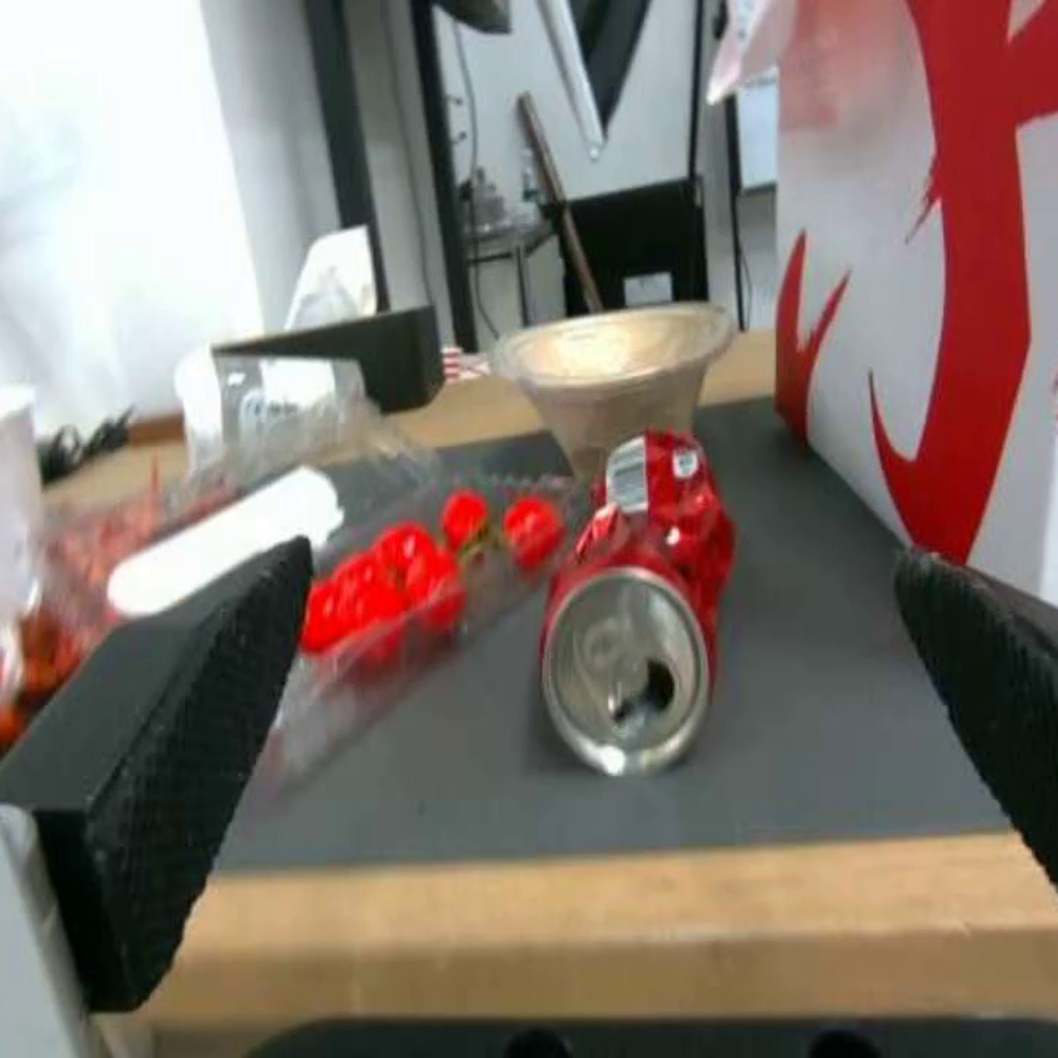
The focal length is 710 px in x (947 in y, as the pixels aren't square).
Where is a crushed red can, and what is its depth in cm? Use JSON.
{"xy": [634, 600], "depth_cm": 22.3}
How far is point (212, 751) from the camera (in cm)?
8.8
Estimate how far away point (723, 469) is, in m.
0.45
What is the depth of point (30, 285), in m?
0.86
